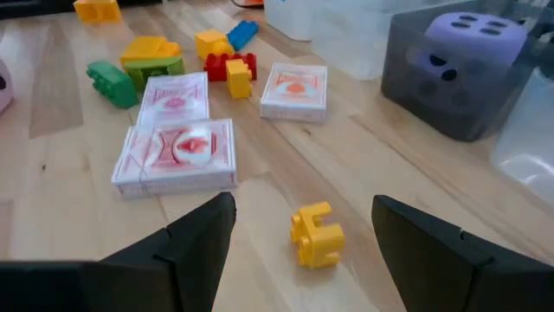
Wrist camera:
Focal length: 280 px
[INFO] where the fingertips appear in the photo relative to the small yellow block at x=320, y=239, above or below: above
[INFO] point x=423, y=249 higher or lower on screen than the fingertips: lower
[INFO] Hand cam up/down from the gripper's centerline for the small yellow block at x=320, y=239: down
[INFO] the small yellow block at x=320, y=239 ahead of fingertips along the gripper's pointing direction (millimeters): 38
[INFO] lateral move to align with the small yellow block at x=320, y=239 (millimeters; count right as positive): 14
